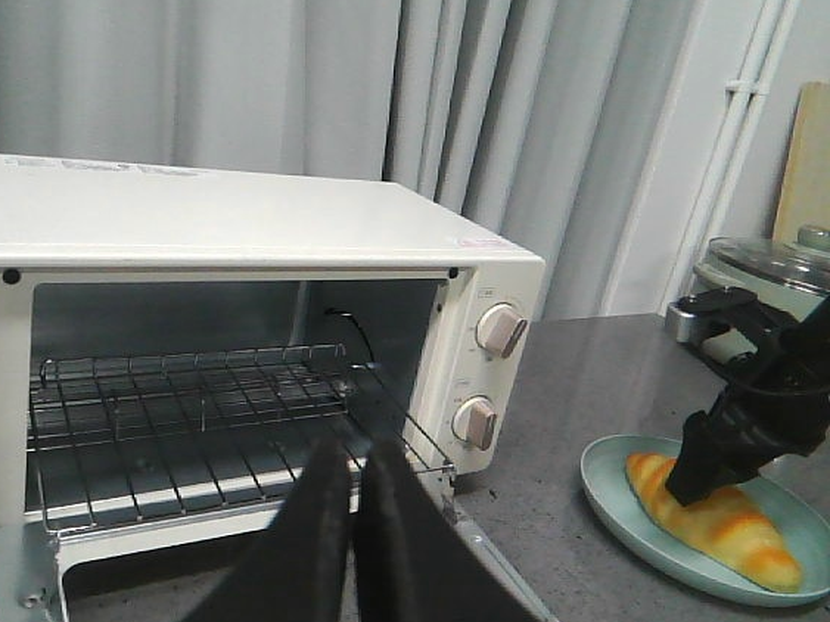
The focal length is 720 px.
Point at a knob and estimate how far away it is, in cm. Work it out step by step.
Position in the image: (473, 420)
Edges: (466, 441), (487, 400)
Apparent size = sqrt((487 - 466)^2 + (441 - 400)^2) = 46 px
Physical size ≈ 3.4 cm
Depth = focal length * physical size / apparent size = 720 * 3.4 / 46 = 53.2 cm
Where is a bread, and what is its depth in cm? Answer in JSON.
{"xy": [723, 526], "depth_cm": 55.3}
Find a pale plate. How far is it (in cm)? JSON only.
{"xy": [805, 531], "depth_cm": 60.4}
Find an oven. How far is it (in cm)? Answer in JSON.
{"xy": [173, 327], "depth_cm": 63.0}
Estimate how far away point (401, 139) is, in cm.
78.0
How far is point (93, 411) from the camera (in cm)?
53.3
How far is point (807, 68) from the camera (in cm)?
103.5
